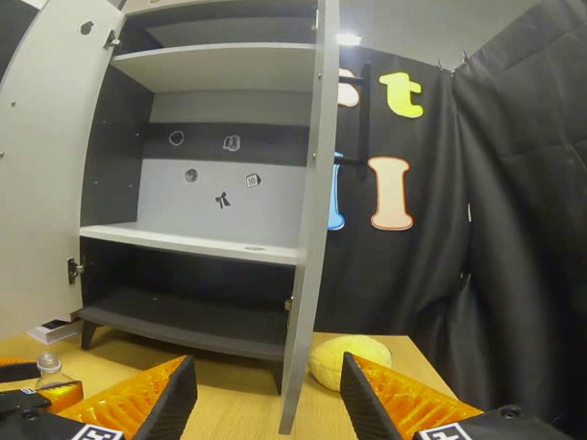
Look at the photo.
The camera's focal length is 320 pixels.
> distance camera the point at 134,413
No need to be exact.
80 mm
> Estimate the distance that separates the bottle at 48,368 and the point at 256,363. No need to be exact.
506 mm
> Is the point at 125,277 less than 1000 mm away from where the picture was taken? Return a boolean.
True
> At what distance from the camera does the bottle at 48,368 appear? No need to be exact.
227 mm
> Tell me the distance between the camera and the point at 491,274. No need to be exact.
911 mm
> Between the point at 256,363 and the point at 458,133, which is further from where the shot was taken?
The point at 458,133
